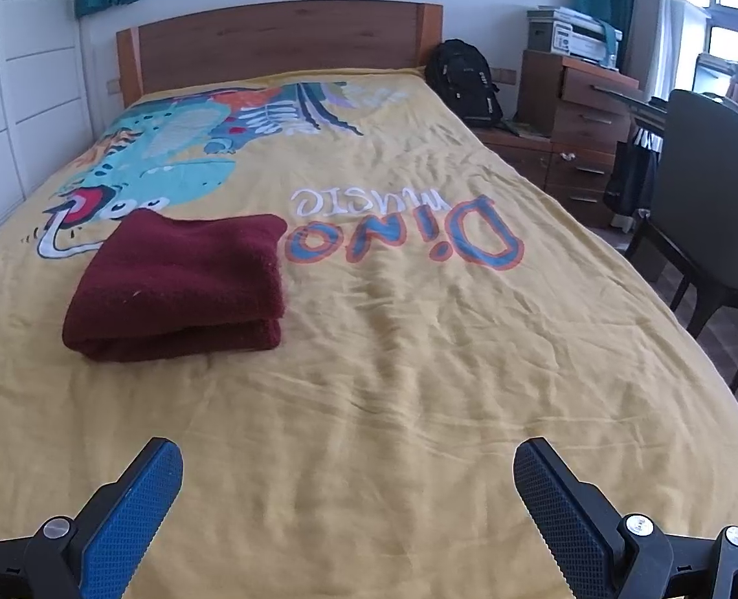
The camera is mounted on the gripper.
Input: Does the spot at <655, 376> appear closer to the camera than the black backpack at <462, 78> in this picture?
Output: yes
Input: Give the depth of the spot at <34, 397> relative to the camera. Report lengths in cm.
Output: Looks like 32.1cm.
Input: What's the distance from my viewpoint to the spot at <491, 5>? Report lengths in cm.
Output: 153.8cm from the camera.
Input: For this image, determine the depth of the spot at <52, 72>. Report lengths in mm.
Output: The camera is 1200mm from the spot at <52, 72>.
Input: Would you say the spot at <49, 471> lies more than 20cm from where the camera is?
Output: yes
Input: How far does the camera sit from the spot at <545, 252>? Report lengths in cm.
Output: The depth is 58.6cm.
